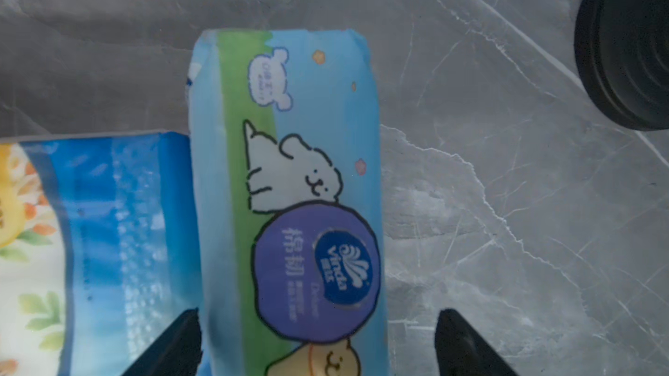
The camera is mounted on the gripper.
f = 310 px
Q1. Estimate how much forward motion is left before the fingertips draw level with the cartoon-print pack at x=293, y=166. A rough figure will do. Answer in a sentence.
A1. It's 17 mm.

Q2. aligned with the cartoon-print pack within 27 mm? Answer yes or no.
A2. no

